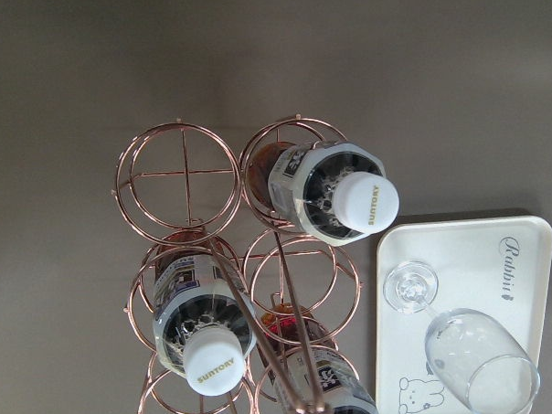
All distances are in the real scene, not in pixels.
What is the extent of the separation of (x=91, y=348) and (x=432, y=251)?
0.442 meters

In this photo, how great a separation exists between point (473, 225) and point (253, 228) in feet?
0.855

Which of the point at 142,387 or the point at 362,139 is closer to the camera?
the point at 362,139

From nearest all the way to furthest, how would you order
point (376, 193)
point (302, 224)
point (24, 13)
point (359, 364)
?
point (376, 193), point (302, 224), point (24, 13), point (359, 364)

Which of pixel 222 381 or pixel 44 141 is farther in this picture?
pixel 44 141

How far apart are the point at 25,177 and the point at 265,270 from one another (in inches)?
11.65

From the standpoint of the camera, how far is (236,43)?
0.456 metres

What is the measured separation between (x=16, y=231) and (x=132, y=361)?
21.1cm

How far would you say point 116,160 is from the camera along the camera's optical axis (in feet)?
1.588

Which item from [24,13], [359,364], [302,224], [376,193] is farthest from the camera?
[359,364]

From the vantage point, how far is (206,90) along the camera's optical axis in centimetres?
46.7

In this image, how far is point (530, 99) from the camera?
1.551ft

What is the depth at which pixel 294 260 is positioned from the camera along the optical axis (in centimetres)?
51.5

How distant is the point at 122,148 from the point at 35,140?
0.318 feet

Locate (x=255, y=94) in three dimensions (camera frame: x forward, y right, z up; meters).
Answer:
(0.468, -0.023, 0.123)

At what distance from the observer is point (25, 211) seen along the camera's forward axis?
1.628ft

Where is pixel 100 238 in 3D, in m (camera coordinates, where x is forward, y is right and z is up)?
(0.504, -0.208, -0.037)

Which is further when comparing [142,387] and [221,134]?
[142,387]

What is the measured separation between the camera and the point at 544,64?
18.26 inches

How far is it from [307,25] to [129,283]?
0.362 meters

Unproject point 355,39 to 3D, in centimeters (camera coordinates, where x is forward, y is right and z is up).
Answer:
(45.7, 8.6, 17.9)

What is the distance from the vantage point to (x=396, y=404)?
56.1cm

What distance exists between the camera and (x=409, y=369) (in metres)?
0.549
